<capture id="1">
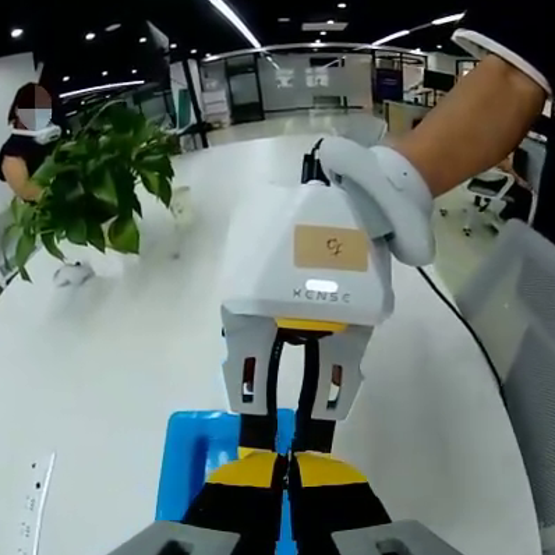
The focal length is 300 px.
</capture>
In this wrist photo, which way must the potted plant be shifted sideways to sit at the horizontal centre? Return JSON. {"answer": "right"}
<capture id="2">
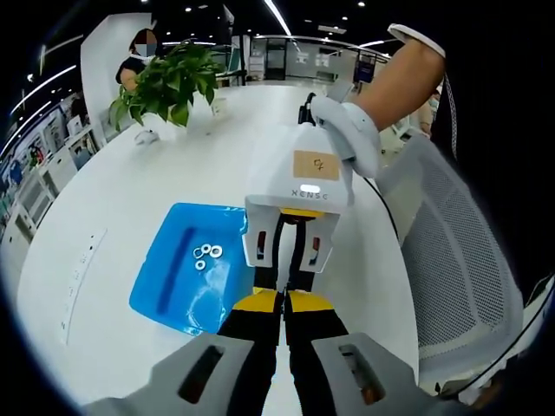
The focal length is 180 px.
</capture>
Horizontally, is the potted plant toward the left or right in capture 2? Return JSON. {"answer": "left"}
